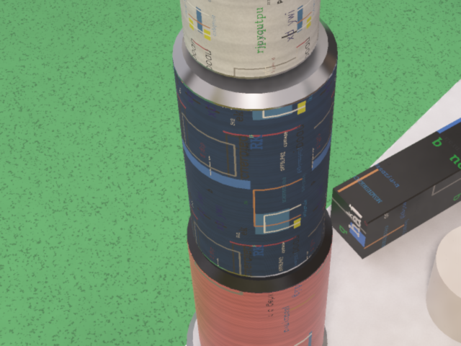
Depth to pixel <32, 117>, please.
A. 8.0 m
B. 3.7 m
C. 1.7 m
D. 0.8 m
C

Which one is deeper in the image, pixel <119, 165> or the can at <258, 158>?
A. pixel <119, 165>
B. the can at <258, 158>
A

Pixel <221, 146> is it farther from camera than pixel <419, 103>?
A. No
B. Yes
A

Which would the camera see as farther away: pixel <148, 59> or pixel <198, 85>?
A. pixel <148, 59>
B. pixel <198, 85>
A

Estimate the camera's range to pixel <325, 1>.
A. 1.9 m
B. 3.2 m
A

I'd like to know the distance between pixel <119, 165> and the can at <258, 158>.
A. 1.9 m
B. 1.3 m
B

